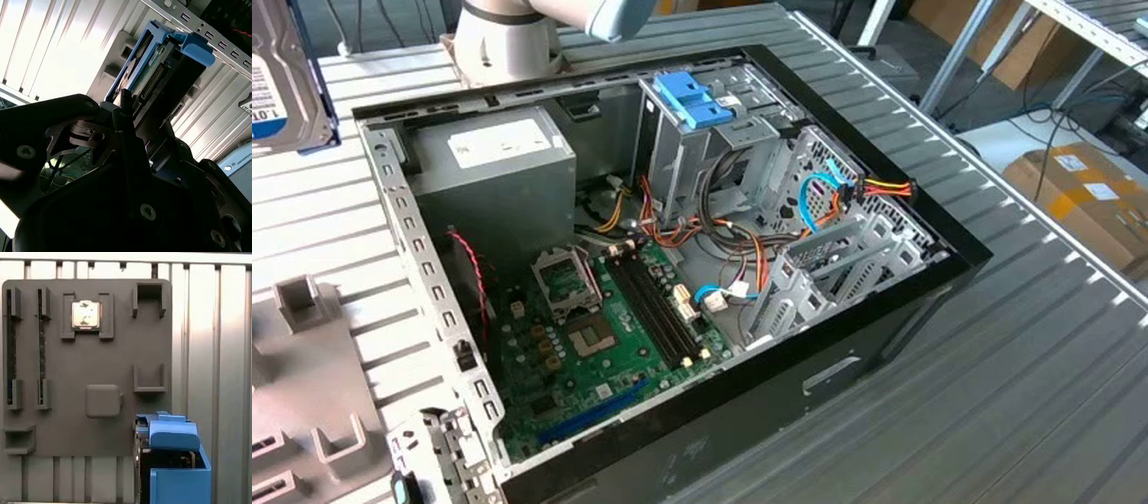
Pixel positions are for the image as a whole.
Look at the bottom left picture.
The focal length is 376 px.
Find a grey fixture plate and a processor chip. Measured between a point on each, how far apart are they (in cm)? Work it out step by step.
Grey fixture plate: at (86, 368), depth ≈ 46.2 cm
Processor chip: at (84, 315), depth ≈ 44.9 cm
Difference in the image plane ≈ 6.1 cm
Depth difference = 46.2 − 44.9 = 1.3 cm
Total distance = √(difference in the image plane² + depth difference²) = √(6.1² + 1.3²) = 6.2 cm
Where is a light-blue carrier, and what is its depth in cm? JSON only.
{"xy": [177, 499], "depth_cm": 11.3}
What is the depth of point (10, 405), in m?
0.439
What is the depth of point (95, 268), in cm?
47.1
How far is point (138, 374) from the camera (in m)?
0.464
